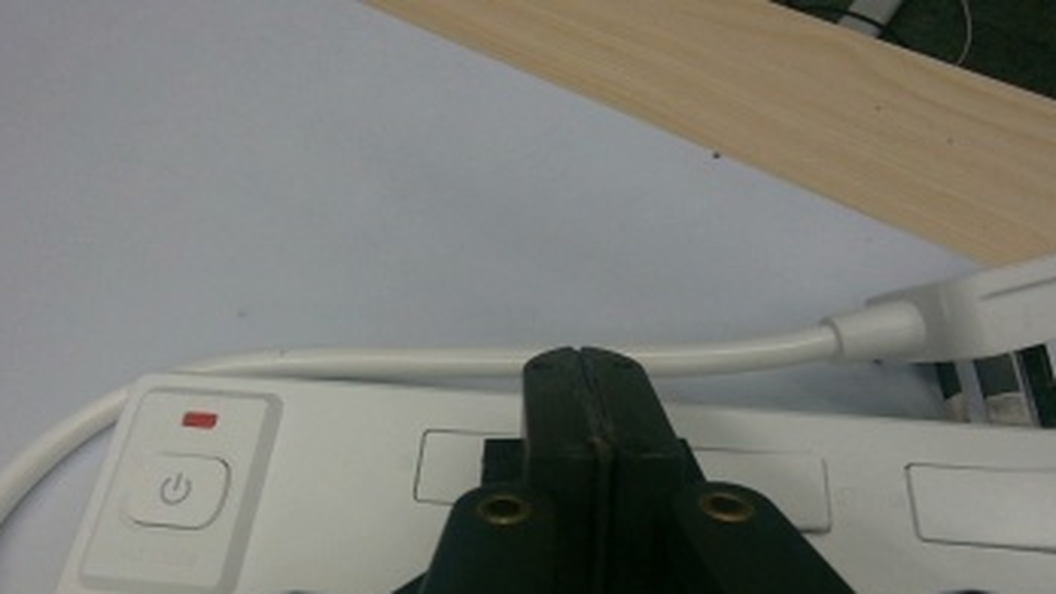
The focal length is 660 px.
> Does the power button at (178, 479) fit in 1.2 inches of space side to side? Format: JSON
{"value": true}
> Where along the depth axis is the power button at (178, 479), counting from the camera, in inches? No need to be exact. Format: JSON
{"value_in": 5}
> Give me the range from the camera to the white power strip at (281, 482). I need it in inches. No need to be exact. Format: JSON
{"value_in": 5}
